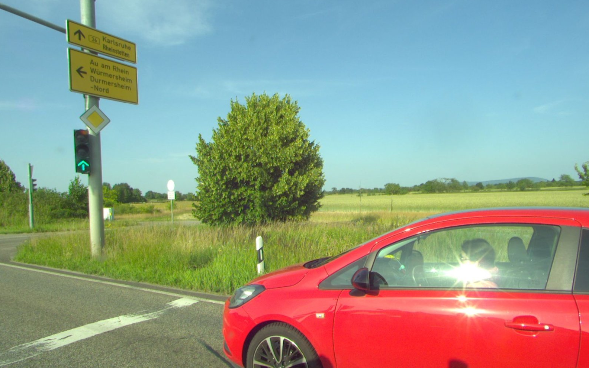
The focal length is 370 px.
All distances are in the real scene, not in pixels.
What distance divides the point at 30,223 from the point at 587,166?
110ft

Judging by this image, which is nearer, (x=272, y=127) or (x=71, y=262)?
(x=71, y=262)

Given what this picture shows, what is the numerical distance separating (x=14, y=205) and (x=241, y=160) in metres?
19.8

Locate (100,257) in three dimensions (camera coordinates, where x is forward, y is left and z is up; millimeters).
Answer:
(9421, 5127, -1849)

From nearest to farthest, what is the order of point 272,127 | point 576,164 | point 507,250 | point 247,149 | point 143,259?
point 507,250 < point 143,259 < point 247,149 < point 272,127 < point 576,164

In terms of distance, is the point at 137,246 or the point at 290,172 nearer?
the point at 137,246

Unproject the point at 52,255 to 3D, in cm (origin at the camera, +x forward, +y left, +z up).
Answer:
(997, 679, -193)

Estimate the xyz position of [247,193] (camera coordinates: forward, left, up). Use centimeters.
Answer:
(1744, 227, -46)

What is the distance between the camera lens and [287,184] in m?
17.3

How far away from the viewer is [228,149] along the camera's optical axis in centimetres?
1743

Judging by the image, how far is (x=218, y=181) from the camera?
17.6 meters

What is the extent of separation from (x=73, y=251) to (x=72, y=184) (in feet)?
77.0

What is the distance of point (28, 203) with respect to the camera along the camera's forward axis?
89.7ft

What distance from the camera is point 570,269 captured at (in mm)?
3054

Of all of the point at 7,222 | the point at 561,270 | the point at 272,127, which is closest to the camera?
the point at 561,270

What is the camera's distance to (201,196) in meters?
17.9

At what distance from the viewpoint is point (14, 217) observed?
2523cm

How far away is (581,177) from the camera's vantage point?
22.7 m

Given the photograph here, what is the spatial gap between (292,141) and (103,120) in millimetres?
10093

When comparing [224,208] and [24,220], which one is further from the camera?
[24,220]

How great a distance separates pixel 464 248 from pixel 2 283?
8.45m

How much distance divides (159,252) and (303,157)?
37.1ft

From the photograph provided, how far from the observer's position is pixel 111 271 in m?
8.00
